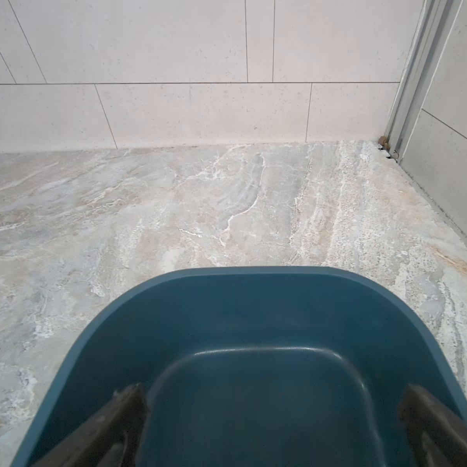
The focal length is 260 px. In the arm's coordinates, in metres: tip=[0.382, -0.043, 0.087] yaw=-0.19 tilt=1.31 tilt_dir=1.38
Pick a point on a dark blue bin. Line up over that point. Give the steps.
Dark blue bin: at (275, 360)
Where the gripper would land: (266, 458)
Offset right in the image ≈ 0.006 m
Offset up in the image ≈ 0.052 m
Image right, in the arm's axes = (cos(yaw), sin(yaw)) = (cos(-0.19), sin(-0.19)) = (0.982, -0.189)
Image up, in the arm's axes = (-sin(yaw), cos(yaw)) = (0.189, 0.982)
Move = offset right × image right + offset up × image up = 0.006 × (0.982, -0.189) + 0.052 × (0.189, 0.982) = (0.016, 0.050) m
Target = tip + move = (0.382, -0.043) + (0.016, 0.050) = (0.398, 0.007) m
Length of the move = √(0.016² + 0.050²) = 0.052 m
Lined up to begin with (within 0.02 m)? 0.052 ≥ 0.02, so no
